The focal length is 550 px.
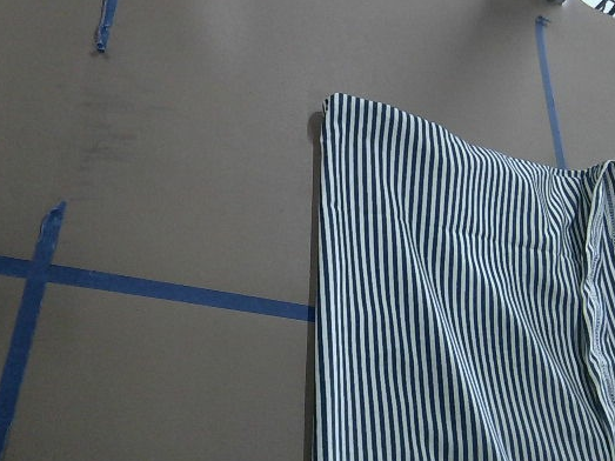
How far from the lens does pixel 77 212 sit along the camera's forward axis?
30.6 cm

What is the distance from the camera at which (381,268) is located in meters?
0.37

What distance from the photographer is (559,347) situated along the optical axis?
0.42 m

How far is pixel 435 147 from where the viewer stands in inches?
16.37

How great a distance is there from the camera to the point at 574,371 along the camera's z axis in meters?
0.42

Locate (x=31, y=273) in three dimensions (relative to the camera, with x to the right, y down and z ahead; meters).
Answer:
(-0.146, 0.023, 0.285)

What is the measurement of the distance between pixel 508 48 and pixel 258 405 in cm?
41.0

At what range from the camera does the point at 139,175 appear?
328 millimetres

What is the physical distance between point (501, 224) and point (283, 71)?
0.20m

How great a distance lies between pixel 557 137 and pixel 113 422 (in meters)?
0.44

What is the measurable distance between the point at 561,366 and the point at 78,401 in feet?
1.09

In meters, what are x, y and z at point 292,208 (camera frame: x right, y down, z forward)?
(-0.010, -0.015, 0.365)

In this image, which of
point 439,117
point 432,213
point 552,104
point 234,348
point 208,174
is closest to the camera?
point 234,348

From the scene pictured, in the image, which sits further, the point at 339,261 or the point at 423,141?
the point at 423,141

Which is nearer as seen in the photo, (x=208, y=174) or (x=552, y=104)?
(x=208, y=174)

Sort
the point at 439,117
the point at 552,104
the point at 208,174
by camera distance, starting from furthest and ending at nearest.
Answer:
the point at 552,104 → the point at 439,117 → the point at 208,174

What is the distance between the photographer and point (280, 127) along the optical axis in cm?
38.5

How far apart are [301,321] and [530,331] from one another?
0.590ft

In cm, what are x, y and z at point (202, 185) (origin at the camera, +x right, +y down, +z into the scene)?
(-6.6, -2.9, 34.4)

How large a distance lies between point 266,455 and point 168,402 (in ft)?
0.20

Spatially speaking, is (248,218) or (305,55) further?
(305,55)

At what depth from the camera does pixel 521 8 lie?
55.5 centimetres

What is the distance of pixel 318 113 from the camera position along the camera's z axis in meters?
0.40
